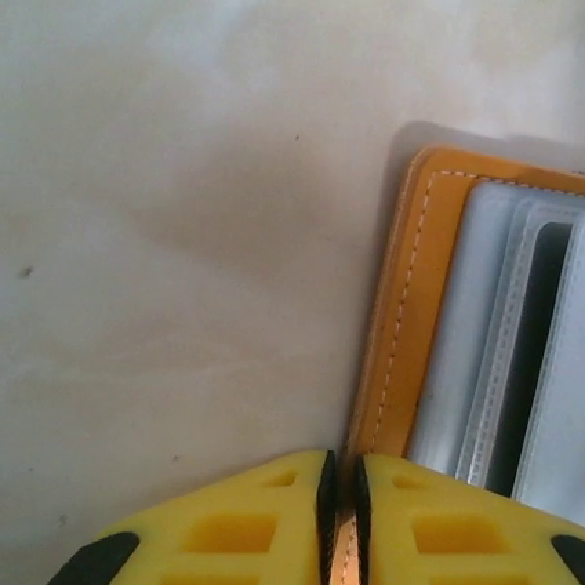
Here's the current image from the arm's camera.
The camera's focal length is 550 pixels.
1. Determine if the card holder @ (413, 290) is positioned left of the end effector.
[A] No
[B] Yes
[A]
